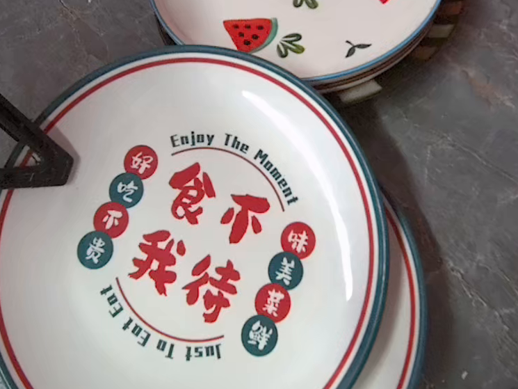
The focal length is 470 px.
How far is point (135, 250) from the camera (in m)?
0.253
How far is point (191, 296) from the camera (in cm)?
24.4
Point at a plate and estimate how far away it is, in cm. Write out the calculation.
Position in the image: (183, 282)
Endpoints: (50, 187), (358, 372)
Span in pixels = √((358 − 50)² + (372 − 187)²) = 359 px
Real span ≈ 17.9 cm
Distance = focal length × real span ÷ span in pixels = 470 × 17.9 ÷ 359 = 23.4 cm
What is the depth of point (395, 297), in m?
0.232
